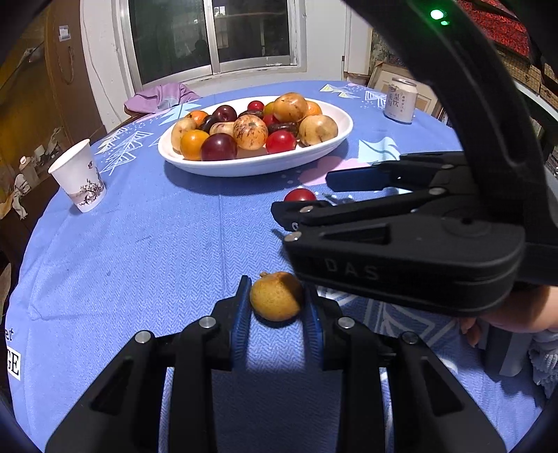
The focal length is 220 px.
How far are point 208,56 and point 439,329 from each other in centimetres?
159.6

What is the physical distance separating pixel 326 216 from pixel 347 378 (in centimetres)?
6.6

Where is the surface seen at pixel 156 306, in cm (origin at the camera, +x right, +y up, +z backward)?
(-8.5, -5.4, -12.8)

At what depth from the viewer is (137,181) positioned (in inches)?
9.46

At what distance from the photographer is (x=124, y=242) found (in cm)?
16.9

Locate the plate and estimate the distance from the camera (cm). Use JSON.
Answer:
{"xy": [243, 167], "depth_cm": 17.6}

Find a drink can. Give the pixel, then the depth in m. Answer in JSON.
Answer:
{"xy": [400, 99], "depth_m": 0.309}

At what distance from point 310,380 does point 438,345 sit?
8.8 cm

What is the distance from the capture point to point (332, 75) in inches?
47.32

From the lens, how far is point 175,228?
0.584 ft

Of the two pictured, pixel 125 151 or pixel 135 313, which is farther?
pixel 125 151

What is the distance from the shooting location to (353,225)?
2.88 inches

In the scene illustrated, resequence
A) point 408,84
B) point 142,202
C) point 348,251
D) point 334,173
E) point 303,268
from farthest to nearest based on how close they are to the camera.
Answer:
point 408,84
point 142,202
point 334,173
point 303,268
point 348,251

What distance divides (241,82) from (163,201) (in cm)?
129.5

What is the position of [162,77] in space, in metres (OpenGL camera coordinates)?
(-0.753, 1.018, -1.010)

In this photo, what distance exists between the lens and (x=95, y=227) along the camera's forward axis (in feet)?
0.611

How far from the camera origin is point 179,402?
1.54 inches

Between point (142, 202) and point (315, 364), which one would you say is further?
point (142, 202)

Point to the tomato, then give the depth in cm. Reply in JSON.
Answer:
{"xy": [300, 193], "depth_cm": 16.2}

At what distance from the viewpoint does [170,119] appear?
0.404 m

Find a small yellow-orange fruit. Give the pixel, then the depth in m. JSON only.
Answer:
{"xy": [277, 296], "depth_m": 0.104}

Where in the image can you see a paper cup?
(78, 177)
